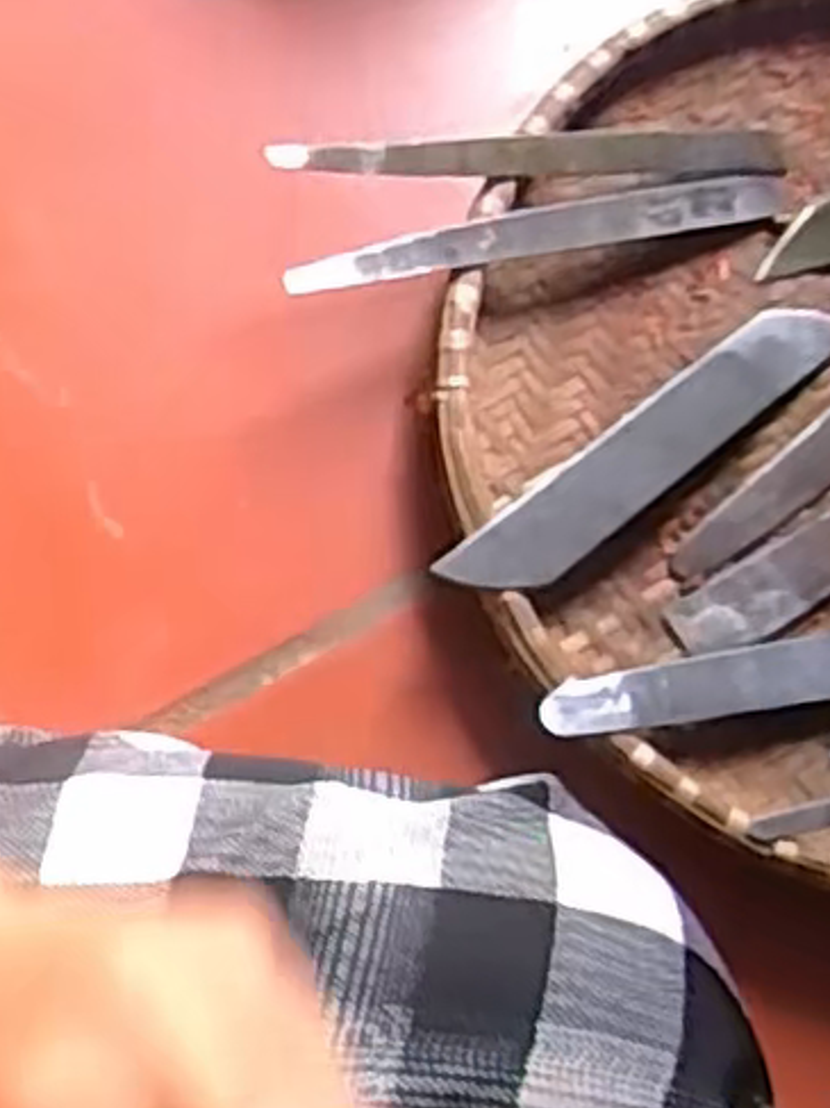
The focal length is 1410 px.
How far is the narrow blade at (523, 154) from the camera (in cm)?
49.0
